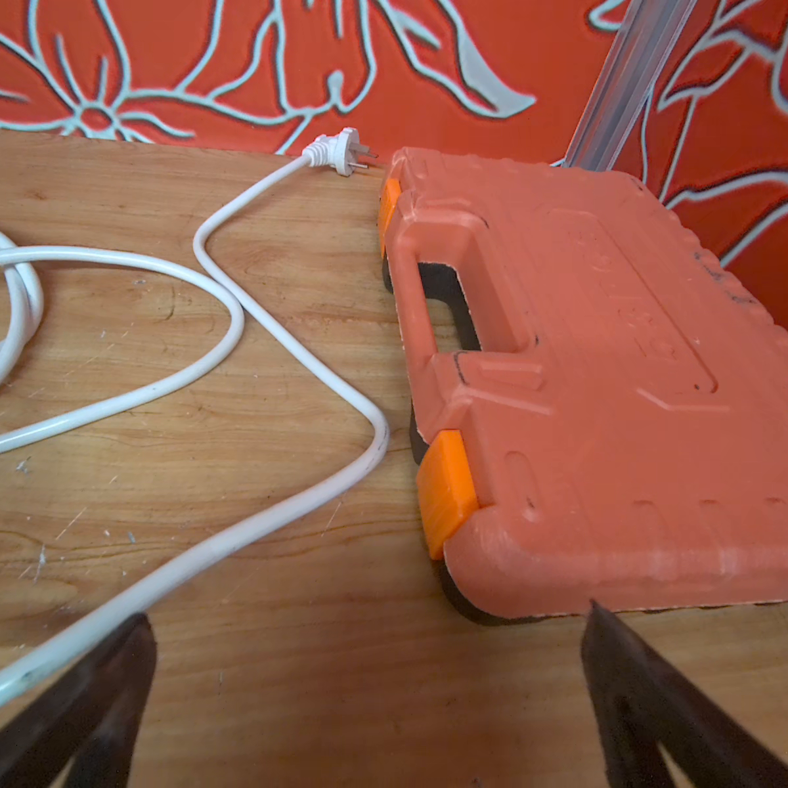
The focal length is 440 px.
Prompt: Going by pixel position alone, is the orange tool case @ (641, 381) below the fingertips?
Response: No.

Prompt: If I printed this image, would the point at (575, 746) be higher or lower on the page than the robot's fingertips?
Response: Lower.

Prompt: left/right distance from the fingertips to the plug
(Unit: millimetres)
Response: 35 millimeters to the left.

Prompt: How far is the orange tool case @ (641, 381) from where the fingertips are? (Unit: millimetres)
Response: 152 millimeters.

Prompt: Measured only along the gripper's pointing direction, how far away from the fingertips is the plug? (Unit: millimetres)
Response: 347 millimeters.

